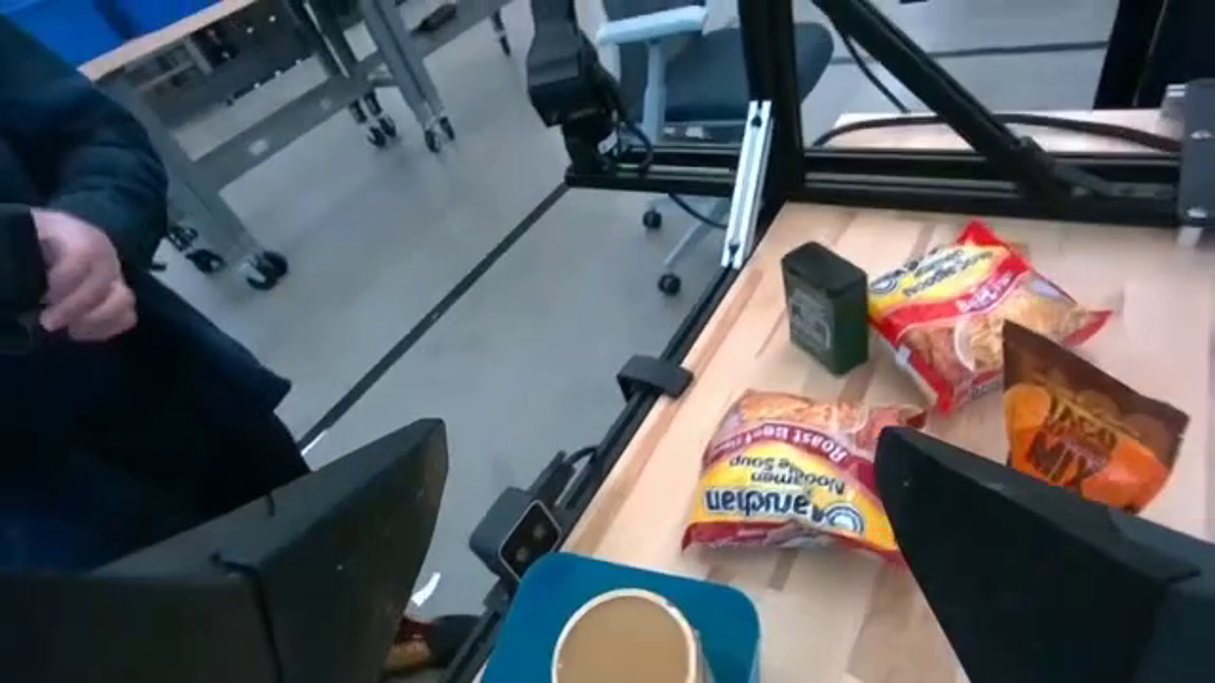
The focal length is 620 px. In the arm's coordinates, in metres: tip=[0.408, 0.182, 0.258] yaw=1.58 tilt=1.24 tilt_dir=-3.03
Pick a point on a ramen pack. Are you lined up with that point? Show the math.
Ramen pack: pixel (786, 494)
Going straight down, the gripper lands: below the picture
Error right in the picture ≈ 0.030 m
Error up in the picture ≈ 0.129 m
Picture right, in the arm's axes = (cos(yaw), sin(yaw)) = (cos(1.58), sin(1.58)) = (-0.009, 1.000)
Picture up, in the arm's axes = (-sin(yaw), cos(yaw)) = (-1.000, -0.009)
Move = error right × picture right + error up × picture up = 0.030 × (-0.009, 1.000) + 0.129 × (-1.000, -0.009) = (-0.129, 0.029) m
New position = tip + move = (0.408, 0.182) + (-0.129, 0.029) = (0.279, 0.211) m
Distance to move = √((-0.129)² + 0.029²) = 0.132 m
Lined up (within 0.02 m)? 0.132 ≥ 0.02, so no
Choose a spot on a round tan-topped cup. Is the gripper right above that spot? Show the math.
Round tan-topped cup: pixel (627, 642)
Going straight down, the gripper lands: below the picture
Error right in the picture ≈ -0.048 m
Error up in the picture ≈ 0.037 m
Picture right, in the arm's axes = (cos(yaw), sin(yaw)) = (cos(1.58), sin(1.58)) = (-0.009, 1.000)
Picture up, in the arm's axes = (-sin(yaw), cos(yaw)) = (-1.000, -0.009)
Move = error right × picture right + error up × picture up = -0.048 × (-0.009, 1.000) + 0.037 × (-1.000, -0.009) = (-0.037, -0.048) m
New position = tip + move = (0.408, 0.182) + (-0.037, -0.048) = (0.371, 0.134) m
Distance to move = √((-0.037)² + (-0.048)²) = 0.061 m
Lined up (within 0.02 m)? 0.061 ≥ 0.02, so no
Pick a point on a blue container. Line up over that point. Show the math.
Blue container: pixel (566, 577)
Going straight down, the gripper lands: below the picture
Error right in the picture ≈ -0.091 m
Error up in the picture ≈ 0.095 m
Picture right, in the arm's axes = (cos(yaw), sin(yaw)) = (cos(1.58), sin(1.58)) = (-0.009, 1.000)
Picture up, in the arm's axes = (-sin(yaw), cos(yaw)) = (-1.000, -0.009)
Move = error right × picture right + error up × picture up = -0.091 × (-0.009, 1.000) + 0.095 × (-1.000, -0.009) = (-0.094, -0.092) m
New position = tip + move = (0.408, 0.182) + (-0.094, -0.092) = (0.314, 0.090) m
Distance to move = √((-0.094)² + (-0.092)²) = 0.132 m
Lined up before the move (within 0.02 m)? 0.132 ≥ 0.02, so no
